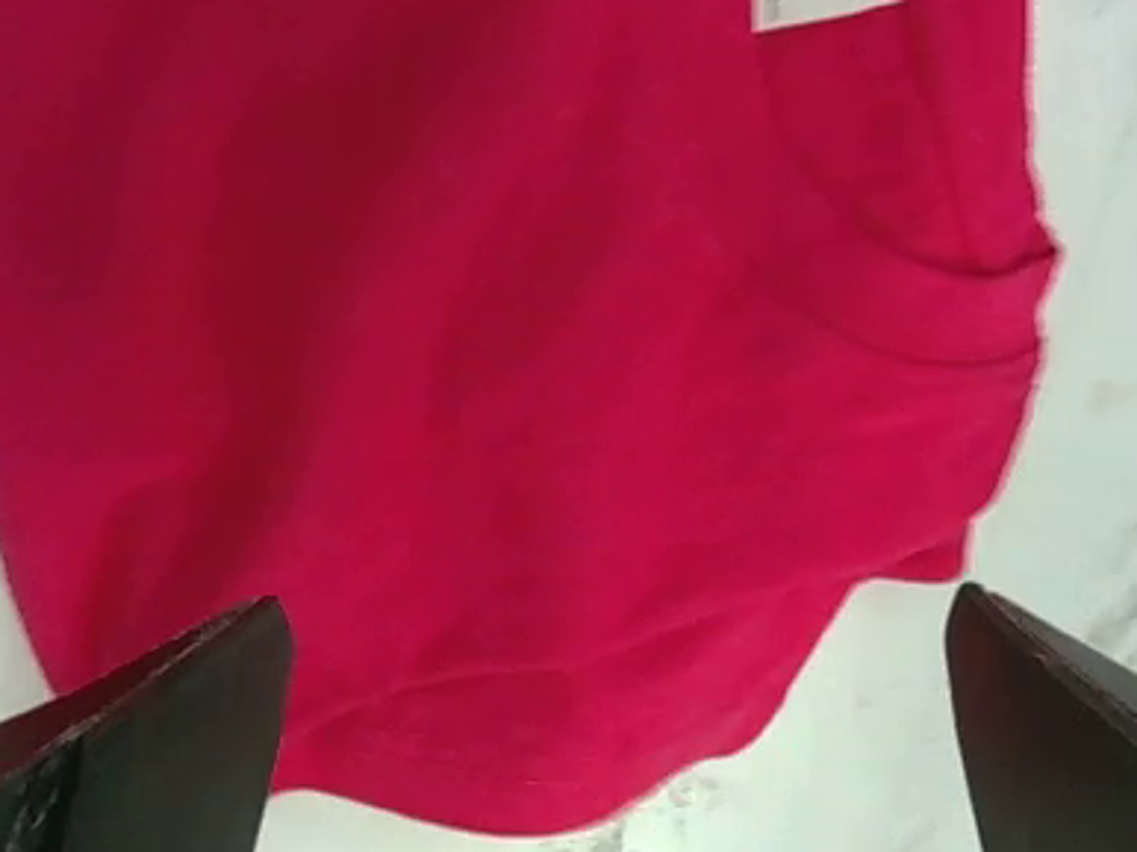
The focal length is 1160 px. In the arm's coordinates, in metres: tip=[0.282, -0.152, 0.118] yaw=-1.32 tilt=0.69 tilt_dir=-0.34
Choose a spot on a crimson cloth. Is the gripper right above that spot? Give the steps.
Crimson cloth: pixel (384, 249)
Where the gripper would land: (434, 453)
Gap right in the picture ≈ -0.007 m
Gap up in the picture ≈ 0.040 m
Picture right, in the arm's axes = (cos(yaw), sin(yaw)) = (cos(-1.32), sin(-1.32)) = (0.248, -0.969)
Picture up, in the arm's axes = (-sin(yaw), cos(yaw)) = (0.969, 0.248)
Move = gap right × picture right + gap up × picture up = -0.007 × (0.248, -0.969) + 0.040 × (0.969, 0.248) = (0.037, 0.017) m
New position = tip + move = (0.282, -0.152) + (0.037, 0.017) = (0.319, -0.135) m
Distance to move = √(0.037² + 0.017²) = 0.041 m
Lined up (within 0.02 m)? 0.041 ≥ 0.02, so no
